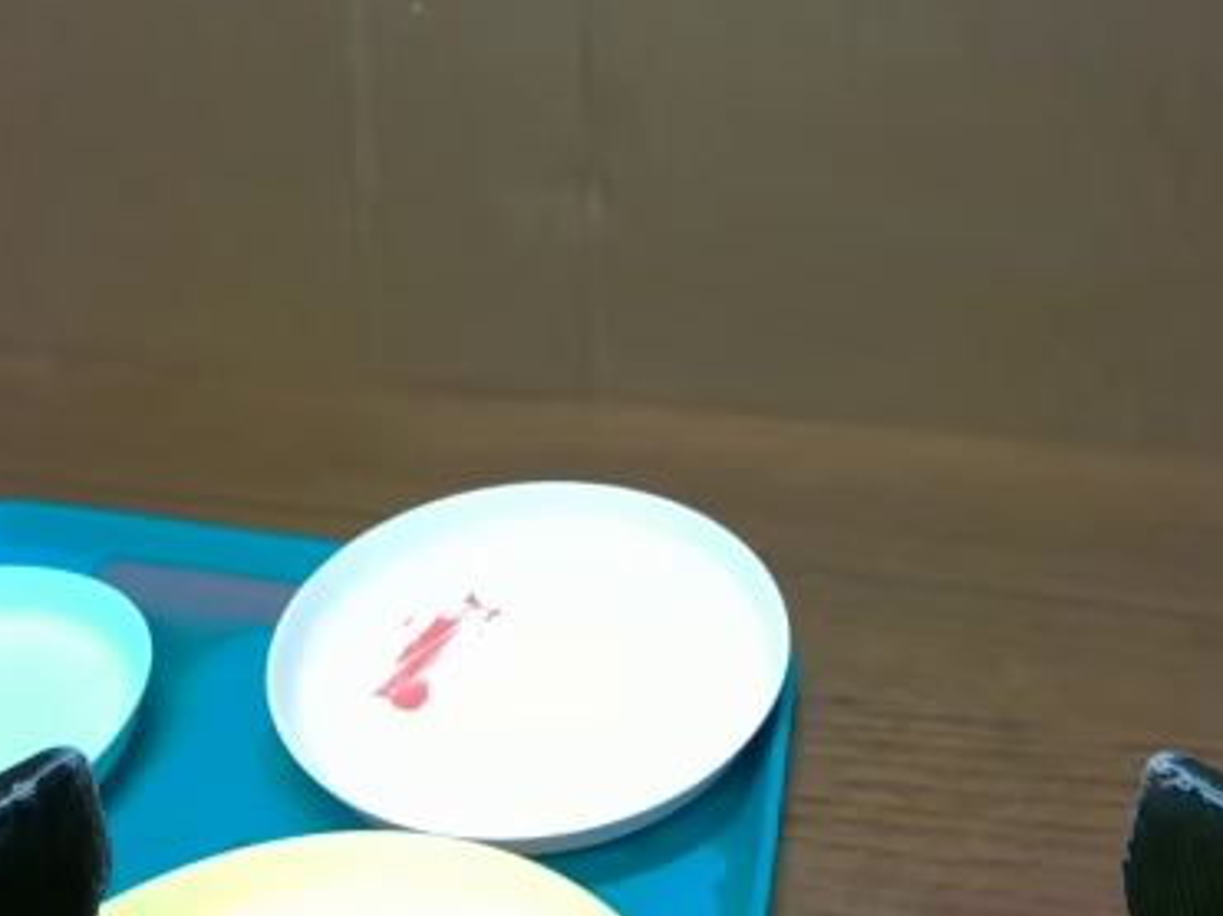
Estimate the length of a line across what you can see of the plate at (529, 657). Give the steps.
True size ≈ 18.2 cm
Edge pixels: (288, 612), (769, 711)
Apparent size = √((769 − 288)² + (711 − 612)²) = 491 px
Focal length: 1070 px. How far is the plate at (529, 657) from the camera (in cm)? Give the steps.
Depth = focal length × true size ÷ apparent size = 1070 × 18.2 ÷ 491 = 39.7 cm
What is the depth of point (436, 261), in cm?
65.7
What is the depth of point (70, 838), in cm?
9.1
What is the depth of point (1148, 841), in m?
0.09
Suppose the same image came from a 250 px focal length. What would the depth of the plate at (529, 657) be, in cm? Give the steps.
Depth = focal length × true size ÷ apparent size = 250 × 18.2 ÷ 491 = 9.3 cm
